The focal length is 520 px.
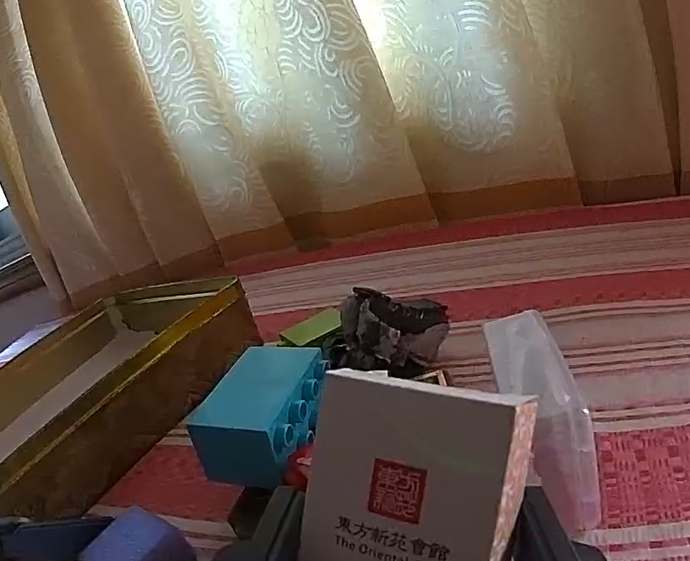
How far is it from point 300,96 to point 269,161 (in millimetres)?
95

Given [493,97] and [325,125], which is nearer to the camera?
[493,97]

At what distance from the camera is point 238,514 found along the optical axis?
0.187 metres

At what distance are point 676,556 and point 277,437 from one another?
0.148 metres

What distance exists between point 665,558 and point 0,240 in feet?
3.858

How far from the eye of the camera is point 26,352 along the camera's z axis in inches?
15.51

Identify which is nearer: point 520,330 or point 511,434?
point 511,434

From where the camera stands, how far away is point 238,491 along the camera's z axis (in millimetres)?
223

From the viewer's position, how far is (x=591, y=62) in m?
0.433

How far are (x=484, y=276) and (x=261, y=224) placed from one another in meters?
0.290

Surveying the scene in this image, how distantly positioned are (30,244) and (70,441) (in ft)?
1.900

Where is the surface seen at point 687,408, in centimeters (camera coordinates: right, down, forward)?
(14.6, 5.0, 18.3)

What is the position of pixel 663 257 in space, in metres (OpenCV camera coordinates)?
(0.230, -0.025, 0.331)

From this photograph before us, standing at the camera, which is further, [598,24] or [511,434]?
[598,24]

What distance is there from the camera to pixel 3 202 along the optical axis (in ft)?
3.032

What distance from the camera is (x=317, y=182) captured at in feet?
1.834

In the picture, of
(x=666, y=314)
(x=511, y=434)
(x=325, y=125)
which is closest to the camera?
(x=511, y=434)

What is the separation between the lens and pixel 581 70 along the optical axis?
0.442 meters

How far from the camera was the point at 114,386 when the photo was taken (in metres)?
0.267

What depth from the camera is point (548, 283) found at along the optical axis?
340 millimetres

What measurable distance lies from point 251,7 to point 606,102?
1.241ft

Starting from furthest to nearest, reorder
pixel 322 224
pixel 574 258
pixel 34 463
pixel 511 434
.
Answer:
pixel 322 224, pixel 574 258, pixel 34 463, pixel 511 434

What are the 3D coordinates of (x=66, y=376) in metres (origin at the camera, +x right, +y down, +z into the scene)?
(-0.260, 0.078, 0.426)
